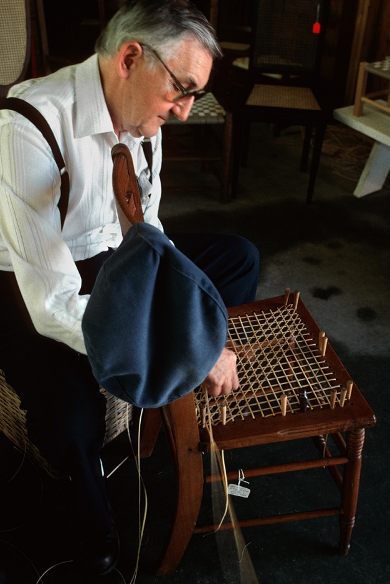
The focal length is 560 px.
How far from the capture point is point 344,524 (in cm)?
152

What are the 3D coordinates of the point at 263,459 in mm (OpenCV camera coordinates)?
(222, 546, 1858)

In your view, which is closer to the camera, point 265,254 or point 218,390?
point 218,390

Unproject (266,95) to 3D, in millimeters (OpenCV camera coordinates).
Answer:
(422, -1154, 3282)

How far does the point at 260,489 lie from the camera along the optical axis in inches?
69.8

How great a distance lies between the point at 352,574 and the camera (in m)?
1.55

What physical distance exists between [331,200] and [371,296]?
1002 mm

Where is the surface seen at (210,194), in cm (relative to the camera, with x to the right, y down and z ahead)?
(9, -60, 347)

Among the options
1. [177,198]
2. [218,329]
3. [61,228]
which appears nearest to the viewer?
[218,329]

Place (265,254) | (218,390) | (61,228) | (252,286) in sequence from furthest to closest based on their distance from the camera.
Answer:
(265,254)
(252,286)
(61,228)
(218,390)

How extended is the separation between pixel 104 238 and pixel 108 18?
143 inches

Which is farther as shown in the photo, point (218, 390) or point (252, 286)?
point (252, 286)

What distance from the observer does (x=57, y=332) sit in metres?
1.29

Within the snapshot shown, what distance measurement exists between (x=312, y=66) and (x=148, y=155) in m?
2.14

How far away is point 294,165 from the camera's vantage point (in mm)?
3872

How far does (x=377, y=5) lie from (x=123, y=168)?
3.78m

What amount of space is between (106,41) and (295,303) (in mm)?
857

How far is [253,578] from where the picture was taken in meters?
1.53

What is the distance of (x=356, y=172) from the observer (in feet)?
12.6

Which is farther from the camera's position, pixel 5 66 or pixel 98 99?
pixel 5 66

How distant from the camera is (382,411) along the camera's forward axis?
204 cm

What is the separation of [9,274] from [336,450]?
3.94ft

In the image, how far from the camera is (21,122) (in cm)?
125
